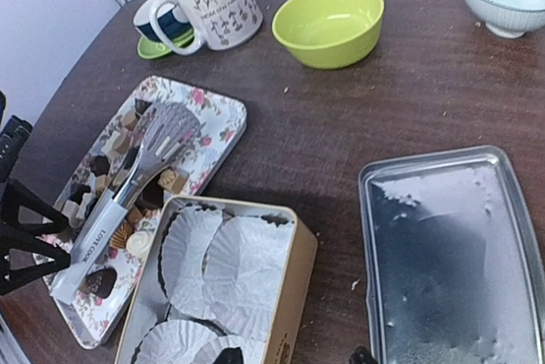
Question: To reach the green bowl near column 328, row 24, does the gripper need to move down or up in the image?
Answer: up

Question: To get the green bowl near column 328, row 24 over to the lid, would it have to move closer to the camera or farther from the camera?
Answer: closer

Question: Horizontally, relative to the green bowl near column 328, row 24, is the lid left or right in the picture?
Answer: right

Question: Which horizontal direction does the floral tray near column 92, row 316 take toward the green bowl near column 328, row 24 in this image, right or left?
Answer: right

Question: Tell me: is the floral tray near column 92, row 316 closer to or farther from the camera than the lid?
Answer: farther

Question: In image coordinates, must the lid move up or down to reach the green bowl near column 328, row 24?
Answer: up

